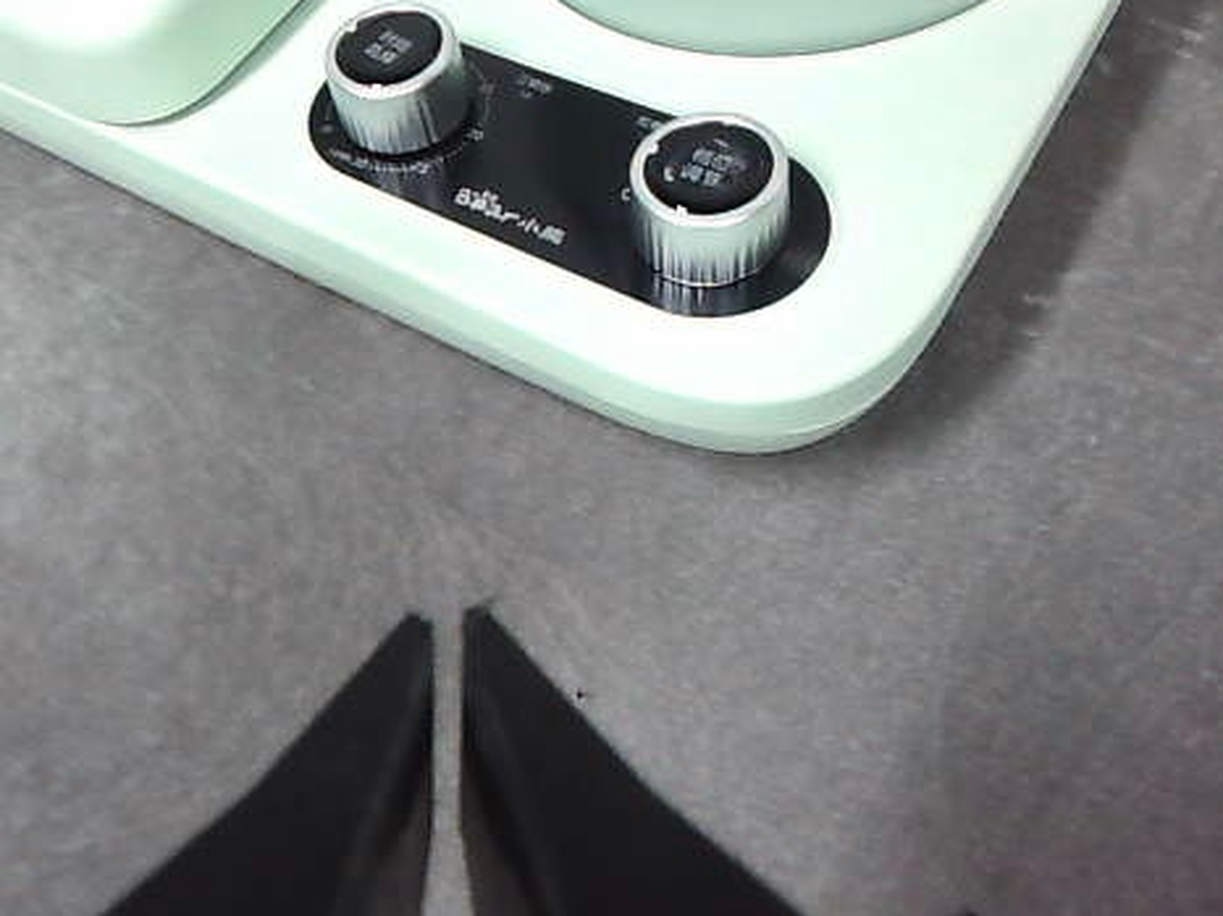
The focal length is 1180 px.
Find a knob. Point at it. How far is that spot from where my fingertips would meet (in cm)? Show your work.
Where the fingertips would meet: at (450, 653), depth ≈ 12.3 cm
Knob: at (709, 177), depth ≈ 24.9 cm
Ahead = object depth − fingertip depth = 24.9 − 12.3 = 12.6 cm
Right of the fingertips ≈ 5.6 cm
Down from the fingertips ≈ -7.0 cm
Total distance = √(ahead² + right² + down²) = √(12.6² + 5.6² + (-7.0)²) = 15.5 cm
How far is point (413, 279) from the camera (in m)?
0.277
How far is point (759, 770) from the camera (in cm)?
25.4
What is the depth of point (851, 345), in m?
0.244
